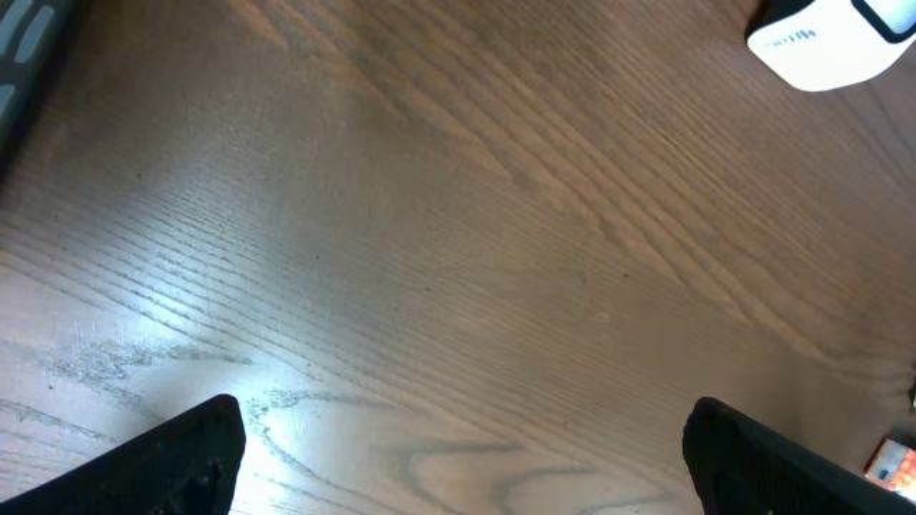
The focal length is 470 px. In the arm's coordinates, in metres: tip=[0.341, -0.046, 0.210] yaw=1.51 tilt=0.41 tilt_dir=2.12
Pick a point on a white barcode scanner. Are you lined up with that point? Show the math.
White barcode scanner: pixel (827, 42)
Spot straight below the gripper: (344, 239)
Error right in the picture ~ 0.328 m
Error up in the picture ~ 0.132 m
Picture right, in the arm's axes = (cos(yaw), sin(yaw)) = (cos(1.51), sin(1.51)) = (0.061, 0.998)
Picture up, in the arm's axes = (-sin(yaw), cos(yaw)) = (-0.998, 0.061)
Move = error right * picture right + error up * picture up = 0.328 * (0.061, 0.998) + 0.132 * (-0.998, 0.061) = (-0.112, 0.335) m
New position = tip + move = (0.341, -0.046) + (-0.112, 0.335) = (0.229, 0.289) m
Length of the move = sqrt((-0.112)**2 + 0.335**2) = 0.353 m
Lined up (within 0.02 m)? 0.353 >= 0.02, so no
